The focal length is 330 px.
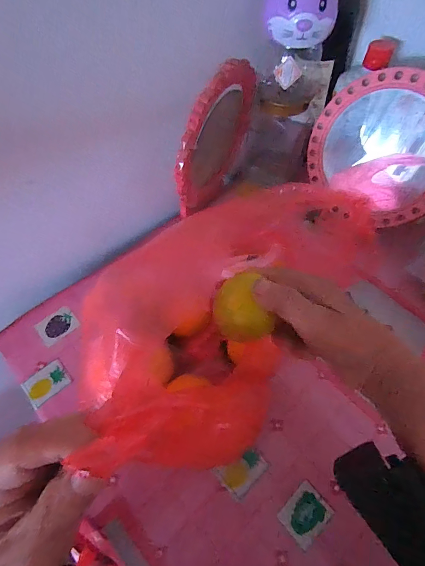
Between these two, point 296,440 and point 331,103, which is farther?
point 331,103

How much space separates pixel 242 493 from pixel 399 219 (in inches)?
14.28

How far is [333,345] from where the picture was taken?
22.5 cm

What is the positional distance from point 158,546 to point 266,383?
0.18 meters

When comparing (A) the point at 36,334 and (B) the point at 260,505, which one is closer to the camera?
(B) the point at 260,505

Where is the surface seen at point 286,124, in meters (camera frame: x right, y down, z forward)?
(0.111, -0.238, 0.496)

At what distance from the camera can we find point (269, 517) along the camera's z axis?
306 millimetres

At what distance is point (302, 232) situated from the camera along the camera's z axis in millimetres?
489

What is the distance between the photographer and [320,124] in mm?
433

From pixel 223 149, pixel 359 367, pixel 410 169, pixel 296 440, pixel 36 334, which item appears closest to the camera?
pixel 359 367

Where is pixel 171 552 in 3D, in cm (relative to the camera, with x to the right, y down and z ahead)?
(-3.6, 23.8, 29.2)

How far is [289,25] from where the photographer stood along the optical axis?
343 mm

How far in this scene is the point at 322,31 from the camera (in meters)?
0.35

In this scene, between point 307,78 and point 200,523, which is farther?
point 307,78

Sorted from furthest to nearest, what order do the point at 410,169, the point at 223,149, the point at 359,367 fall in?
1. the point at 410,169
2. the point at 223,149
3. the point at 359,367

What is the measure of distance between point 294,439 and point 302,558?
9.4cm

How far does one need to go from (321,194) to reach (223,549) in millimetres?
423

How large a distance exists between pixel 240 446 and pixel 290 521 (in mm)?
75

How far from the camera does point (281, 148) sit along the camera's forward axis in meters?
0.52

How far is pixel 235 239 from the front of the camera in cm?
50.5

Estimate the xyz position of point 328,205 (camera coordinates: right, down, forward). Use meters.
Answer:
(0.163, -0.109, 0.466)

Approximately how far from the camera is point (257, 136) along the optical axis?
1.684ft

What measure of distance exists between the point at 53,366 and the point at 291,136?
46.0 centimetres
